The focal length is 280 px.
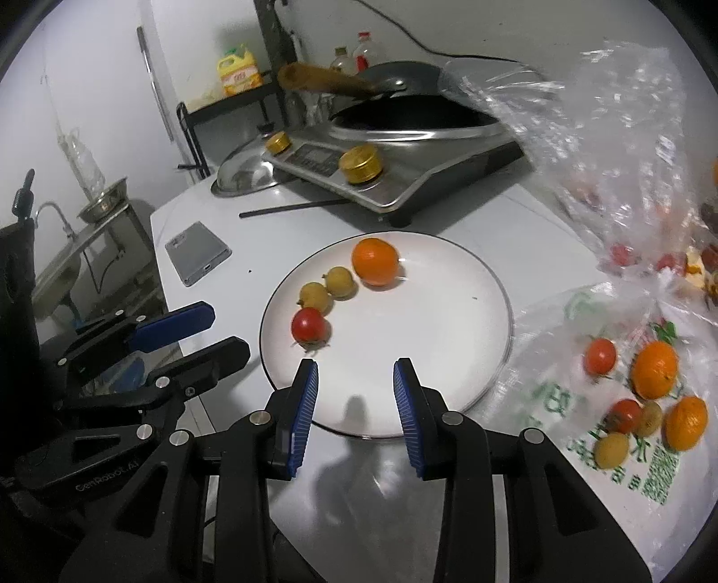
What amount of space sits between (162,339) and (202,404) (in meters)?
0.09

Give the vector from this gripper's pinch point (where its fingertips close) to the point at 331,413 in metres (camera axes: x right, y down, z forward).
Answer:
(-0.016, 0.039, 0.032)

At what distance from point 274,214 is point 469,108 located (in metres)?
0.33

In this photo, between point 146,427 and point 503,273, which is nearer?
point 146,427

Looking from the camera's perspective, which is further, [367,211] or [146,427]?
[367,211]

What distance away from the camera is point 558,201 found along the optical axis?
293 mm

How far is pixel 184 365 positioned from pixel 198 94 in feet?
3.60

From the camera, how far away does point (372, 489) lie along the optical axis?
0.13m

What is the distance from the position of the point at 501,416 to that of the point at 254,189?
512 mm

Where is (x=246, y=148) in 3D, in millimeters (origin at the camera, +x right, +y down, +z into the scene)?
(-244, -323, 523)

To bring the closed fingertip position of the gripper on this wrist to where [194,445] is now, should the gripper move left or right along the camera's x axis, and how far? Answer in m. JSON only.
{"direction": "left", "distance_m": 0.048}

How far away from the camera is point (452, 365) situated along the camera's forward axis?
0.17 meters

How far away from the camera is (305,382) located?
0.10 metres

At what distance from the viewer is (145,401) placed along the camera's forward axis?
0.08m

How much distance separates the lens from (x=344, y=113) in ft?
1.28

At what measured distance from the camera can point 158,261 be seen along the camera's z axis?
378mm

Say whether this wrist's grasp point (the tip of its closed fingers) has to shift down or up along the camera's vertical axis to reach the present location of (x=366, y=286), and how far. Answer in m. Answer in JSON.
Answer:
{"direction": "up", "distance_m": 0.042}

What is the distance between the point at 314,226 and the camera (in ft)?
1.10

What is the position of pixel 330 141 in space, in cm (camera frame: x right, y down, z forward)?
(-3.4, -20.7, 33.5)

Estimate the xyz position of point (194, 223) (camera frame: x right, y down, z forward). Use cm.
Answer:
(-27.8, -12.0, 41.1)

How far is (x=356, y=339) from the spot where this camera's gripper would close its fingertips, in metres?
0.07

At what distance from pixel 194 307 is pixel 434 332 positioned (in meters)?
0.16

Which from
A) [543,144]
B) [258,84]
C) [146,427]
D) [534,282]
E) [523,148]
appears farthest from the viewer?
[258,84]

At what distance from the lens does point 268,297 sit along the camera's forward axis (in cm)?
26.2

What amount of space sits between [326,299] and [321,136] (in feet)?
0.92

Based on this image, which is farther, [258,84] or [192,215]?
[258,84]

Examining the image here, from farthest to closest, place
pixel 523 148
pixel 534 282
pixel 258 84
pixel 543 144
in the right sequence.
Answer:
pixel 258 84, pixel 523 148, pixel 543 144, pixel 534 282
